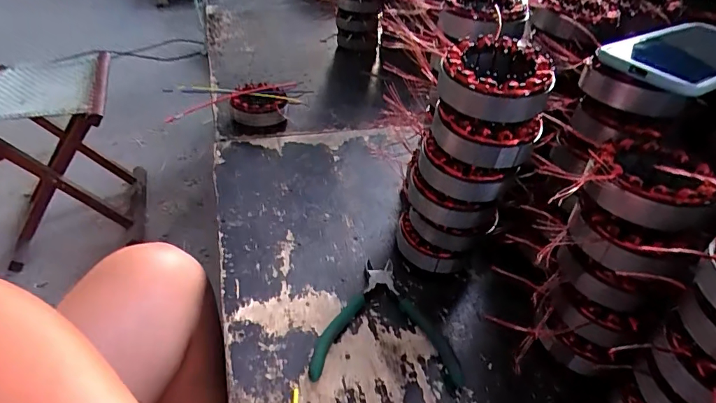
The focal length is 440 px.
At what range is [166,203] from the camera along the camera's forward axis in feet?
4.656

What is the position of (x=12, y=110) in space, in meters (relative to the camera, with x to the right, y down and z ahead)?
(-0.780, -0.206, 1.000)

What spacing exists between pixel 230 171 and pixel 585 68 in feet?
1.394

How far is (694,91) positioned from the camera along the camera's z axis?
12.75 inches

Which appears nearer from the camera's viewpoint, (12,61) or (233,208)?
(233,208)

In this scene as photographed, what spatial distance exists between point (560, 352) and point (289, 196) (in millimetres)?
343

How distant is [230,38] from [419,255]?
2.674 feet

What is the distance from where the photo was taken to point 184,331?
441 millimetres

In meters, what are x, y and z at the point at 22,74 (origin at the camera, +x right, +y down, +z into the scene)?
(-0.892, -0.338, 1.179)

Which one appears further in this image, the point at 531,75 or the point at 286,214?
the point at 286,214

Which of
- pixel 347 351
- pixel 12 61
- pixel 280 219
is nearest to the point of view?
pixel 347 351

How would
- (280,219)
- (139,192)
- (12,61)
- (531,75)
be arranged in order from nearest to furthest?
(531,75), (280,219), (12,61), (139,192)

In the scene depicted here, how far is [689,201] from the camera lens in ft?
0.987

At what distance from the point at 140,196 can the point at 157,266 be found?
1.098 metres

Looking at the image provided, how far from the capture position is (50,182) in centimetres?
113.2

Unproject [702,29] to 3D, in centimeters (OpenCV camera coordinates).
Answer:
(32.5, -16.2, 41.8)

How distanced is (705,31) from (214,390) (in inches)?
22.99

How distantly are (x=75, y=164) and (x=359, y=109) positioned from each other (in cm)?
109.5

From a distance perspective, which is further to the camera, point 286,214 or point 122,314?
point 286,214

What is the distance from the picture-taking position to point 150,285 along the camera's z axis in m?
0.436

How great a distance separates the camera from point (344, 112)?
2.303 ft

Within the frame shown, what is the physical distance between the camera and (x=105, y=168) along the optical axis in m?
1.391

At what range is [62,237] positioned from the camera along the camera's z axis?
125.9 cm
